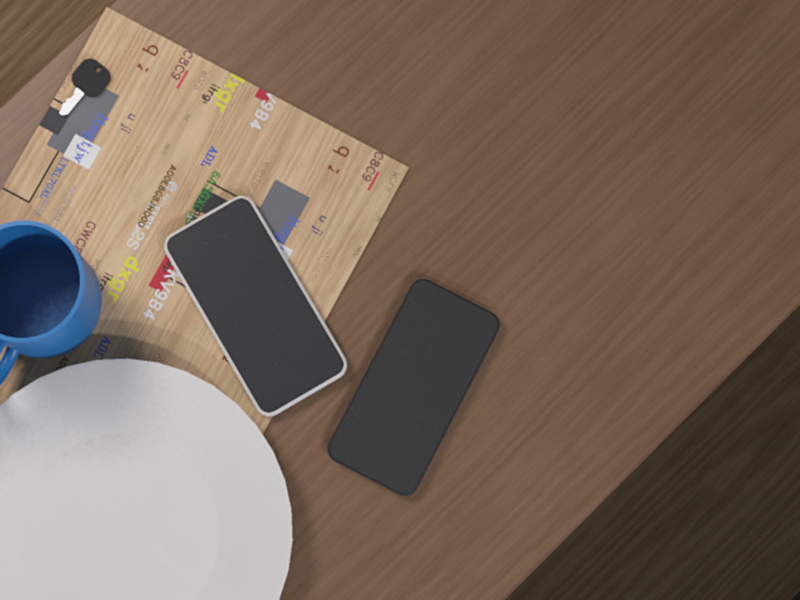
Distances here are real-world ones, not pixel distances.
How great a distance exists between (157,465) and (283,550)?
11.1 centimetres

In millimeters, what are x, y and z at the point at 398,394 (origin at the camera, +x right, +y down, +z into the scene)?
(-1, 68, 1549)

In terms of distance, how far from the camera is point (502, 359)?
1562mm

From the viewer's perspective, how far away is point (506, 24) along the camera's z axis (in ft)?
5.238

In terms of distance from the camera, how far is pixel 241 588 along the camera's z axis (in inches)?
59.94

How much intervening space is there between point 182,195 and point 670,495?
88.4 cm

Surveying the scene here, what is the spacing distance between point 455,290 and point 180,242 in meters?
0.203

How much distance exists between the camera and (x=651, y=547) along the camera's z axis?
7.460ft

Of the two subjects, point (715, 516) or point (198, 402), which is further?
point (715, 516)

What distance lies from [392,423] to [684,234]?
0.256 metres

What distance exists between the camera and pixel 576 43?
1595 mm

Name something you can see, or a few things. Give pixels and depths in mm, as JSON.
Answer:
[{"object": "phone", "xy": [413, 387], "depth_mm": 1550}]

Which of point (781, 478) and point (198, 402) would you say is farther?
point (781, 478)

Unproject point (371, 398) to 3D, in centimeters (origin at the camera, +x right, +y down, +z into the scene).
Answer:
(-2.1, 7.1, 154.8)

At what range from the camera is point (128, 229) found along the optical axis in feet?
5.149

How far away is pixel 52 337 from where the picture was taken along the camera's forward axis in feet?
4.825

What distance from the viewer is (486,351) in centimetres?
155.5
